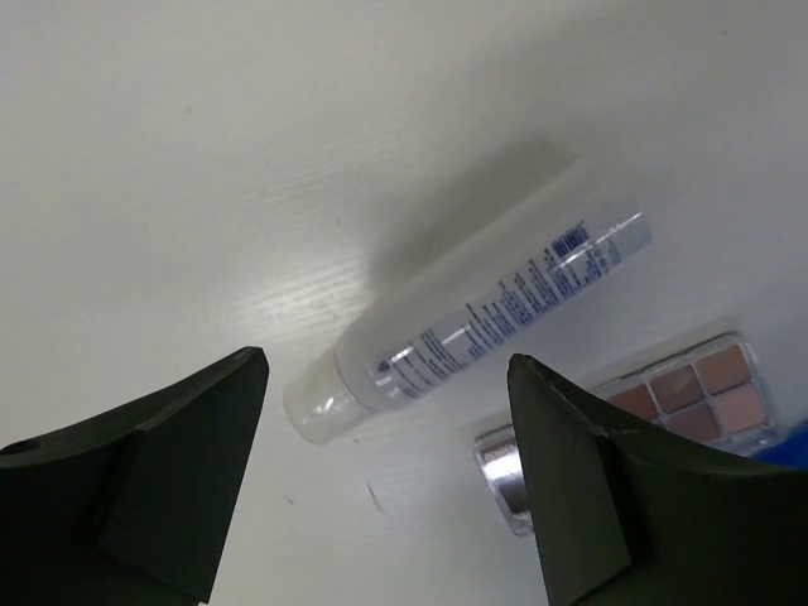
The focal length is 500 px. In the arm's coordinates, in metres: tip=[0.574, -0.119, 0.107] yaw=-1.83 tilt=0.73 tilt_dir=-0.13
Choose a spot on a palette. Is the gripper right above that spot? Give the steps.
Palette: pixel (705, 394)
Going straight down, the gripper lands at: (401, 333)
Gap right in the image: about 0.132 m
Gap up in the image: about -0.031 m
Image right, in the arm's axes = (cos(yaw), sin(yaw)) = (cos(-1.83), sin(-1.83)) = (-0.256, -0.967)
Image up, in the arm's axes = (-sin(yaw), cos(yaw)) = (0.967, -0.256)
Move = gap right * image right + gap up * image up = 0.132 * (-0.256, -0.967) + (-0.031) * (0.967, -0.256) = (-0.064, -0.120) m
Goal = tip + move = (0.574, -0.119) + (-0.064, -0.120) = (0.510, -0.239) m
Distance to move = sqrt((-0.064)^2 + (-0.120)^2) = 0.136 m
Lined up (within 0.02 m)? 0.136 >= 0.02, so no
